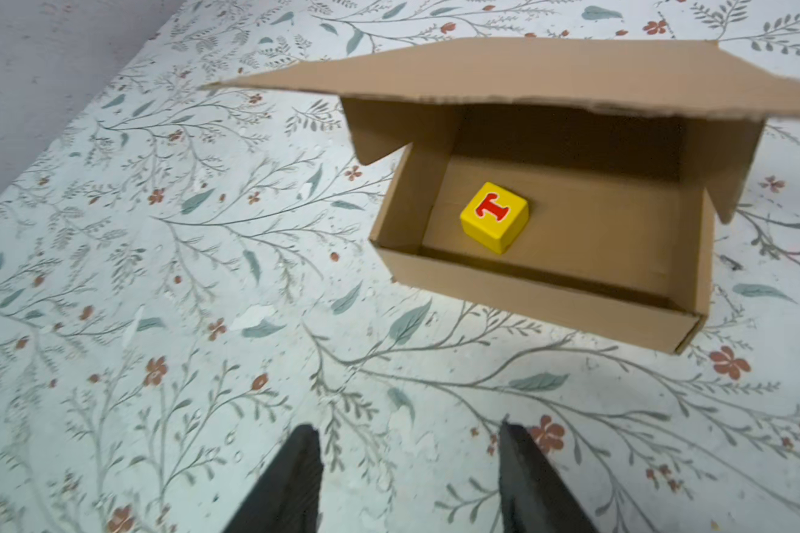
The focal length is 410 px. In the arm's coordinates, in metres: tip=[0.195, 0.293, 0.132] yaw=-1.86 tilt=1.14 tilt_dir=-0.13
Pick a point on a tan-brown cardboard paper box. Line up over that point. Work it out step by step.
Tan-brown cardboard paper box: at (599, 177)
Where the gripper would land: (496, 499)
Error right in the picture ≈ 0.083 m
Error up in the picture ≈ 0.158 m
Picture right, in the arm's axes = (cos(yaw), sin(yaw)) = (cos(-1.86), sin(-1.86)) = (-0.285, -0.958)
Picture up, in the arm's axes = (-sin(yaw), cos(yaw)) = (0.958, -0.285)
Move = error right * picture right + error up * picture up = 0.083 * (-0.285, -0.958) + 0.158 * (0.958, -0.285) = (0.128, -0.125) m
Goal = tip + move = (0.195, 0.293) + (0.128, -0.125) = (0.323, 0.168) m
Distance to move = sqrt(0.128^2 + (-0.125)^2) = 0.179 m
Lined up before the move (within 0.02 m)? 0.179 >= 0.02, so no
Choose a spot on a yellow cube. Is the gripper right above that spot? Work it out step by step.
Yellow cube: at (493, 218)
Where the gripper would land: (496, 499)
Error right in the picture ≈ 0.017 m
Error up in the picture ≈ 0.128 m
Picture right, in the arm's axes = (cos(yaw), sin(yaw)) = (cos(-1.86), sin(-1.86)) = (-0.285, -0.958)
Picture up, in the arm's axes = (-sin(yaw), cos(yaw)) = (0.958, -0.285)
Move = error right * picture right + error up * picture up = 0.017 * (-0.285, -0.958) + 0.128 * (0.958, -0.285) = (0.118, -0.053) m
Goal = tip + move = (0.195, 0.293) + (0.118, -0.053) = (0.313, 0.240) m
Distance to move = sqrt(0.118^2 + (-0.053)^2) = 0.129 m
Lined up (within 0.02 m)? 0.129 >= 0.02, so no
